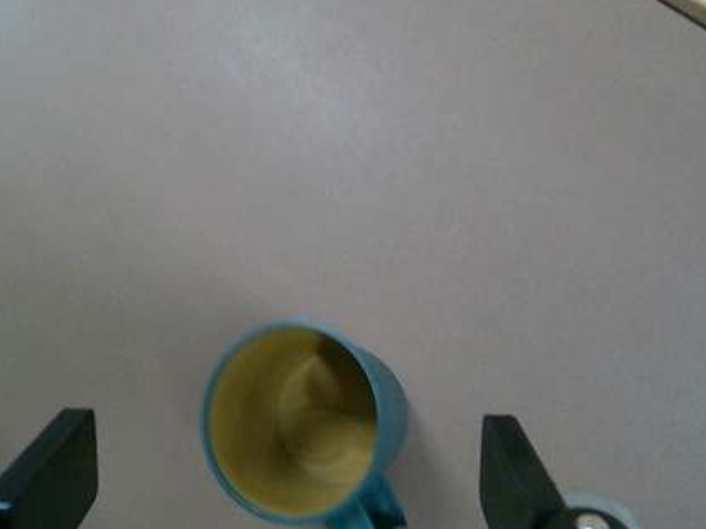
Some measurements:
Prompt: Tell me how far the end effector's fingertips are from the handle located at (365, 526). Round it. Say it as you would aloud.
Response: Five inches

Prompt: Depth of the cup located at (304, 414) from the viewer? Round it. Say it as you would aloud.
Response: Fifteen inches

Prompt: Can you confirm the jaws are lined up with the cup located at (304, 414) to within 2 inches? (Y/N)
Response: N

